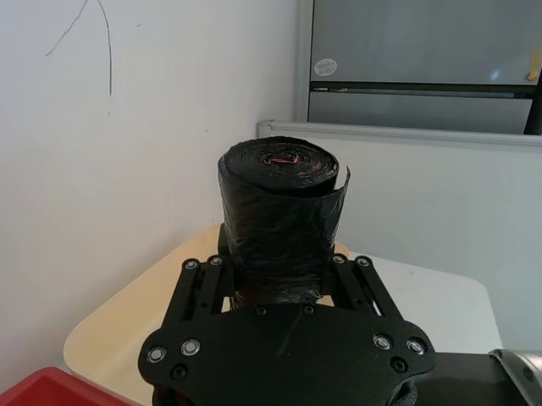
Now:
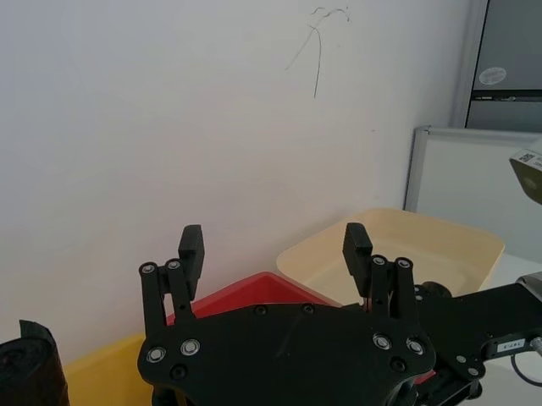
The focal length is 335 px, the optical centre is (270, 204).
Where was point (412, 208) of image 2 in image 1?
hidden
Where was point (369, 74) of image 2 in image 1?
[191, 63]
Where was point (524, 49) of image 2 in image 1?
[349, 42]
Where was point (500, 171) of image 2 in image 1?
[341, 164]
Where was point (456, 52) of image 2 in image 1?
[291, 41]
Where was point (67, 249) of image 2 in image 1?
out of view
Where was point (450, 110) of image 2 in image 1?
[292, 101]
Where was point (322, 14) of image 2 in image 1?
out of view
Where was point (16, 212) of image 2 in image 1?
out of view
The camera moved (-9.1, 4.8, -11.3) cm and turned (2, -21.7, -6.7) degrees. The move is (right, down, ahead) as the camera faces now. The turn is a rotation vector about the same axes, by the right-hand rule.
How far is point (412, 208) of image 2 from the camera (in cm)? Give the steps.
Same point in image 1: hidden, so can't triangulate
Depth ≈ 93.4 cm
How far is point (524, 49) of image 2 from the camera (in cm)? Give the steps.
Same point in image 1: (349, 42)
Lens distortion: small
Corrected for the turn = (349, 42) rotated by (-2, 21.7, 6.7) degrees = (524, 46)
Parallax in y = 46 − 49 = -3 px, too small to triangulate
Depth ≈ 91.4 cm
